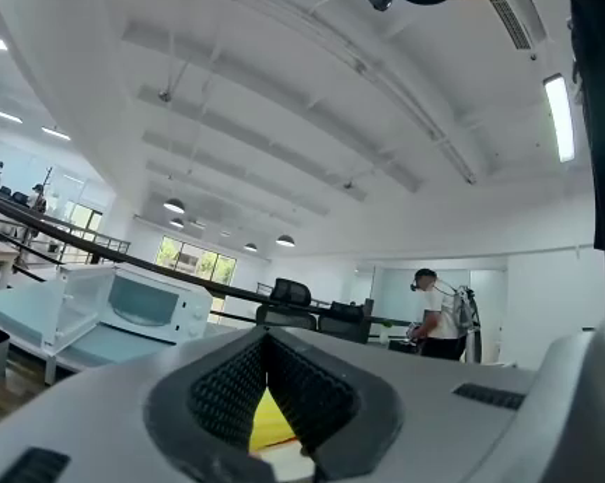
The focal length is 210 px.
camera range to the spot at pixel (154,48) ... 1.67m
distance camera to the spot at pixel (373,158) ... 3.49m
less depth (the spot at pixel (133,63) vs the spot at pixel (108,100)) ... the spot at pixel (133,63)
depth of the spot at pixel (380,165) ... 3.58m
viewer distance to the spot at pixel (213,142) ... 3.82m
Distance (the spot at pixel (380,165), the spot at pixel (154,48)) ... 3.91m
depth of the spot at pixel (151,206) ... 4.97m
